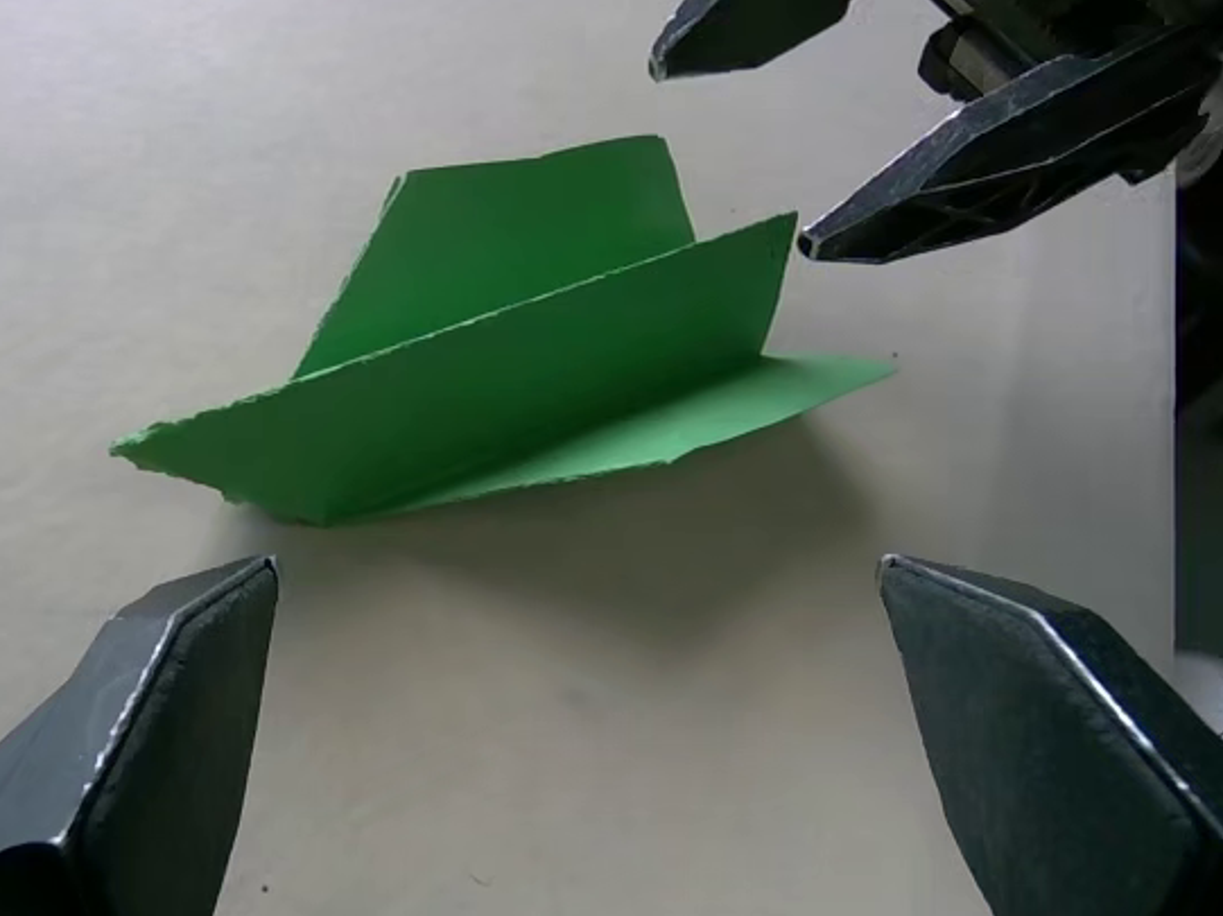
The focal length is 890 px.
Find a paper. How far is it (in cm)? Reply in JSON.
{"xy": [530, 329], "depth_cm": 15.8}
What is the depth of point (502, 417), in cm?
16.7
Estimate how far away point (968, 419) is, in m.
0.228
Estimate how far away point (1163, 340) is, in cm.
28.1
